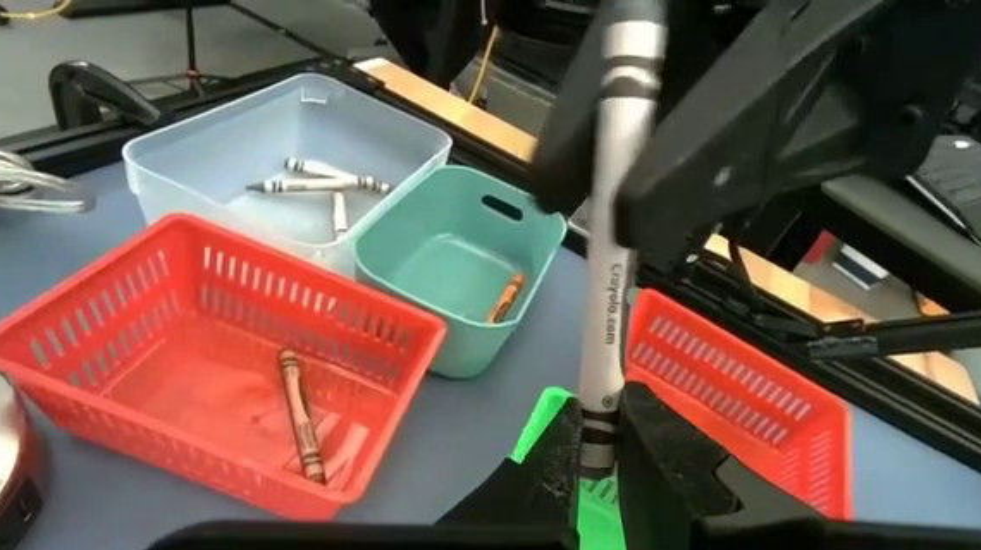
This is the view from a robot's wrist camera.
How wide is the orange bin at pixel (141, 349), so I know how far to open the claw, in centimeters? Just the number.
15
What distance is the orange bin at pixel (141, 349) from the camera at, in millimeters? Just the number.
277
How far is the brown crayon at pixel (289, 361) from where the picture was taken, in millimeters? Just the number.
295
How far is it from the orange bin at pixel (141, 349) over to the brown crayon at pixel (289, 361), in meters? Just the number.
0.07
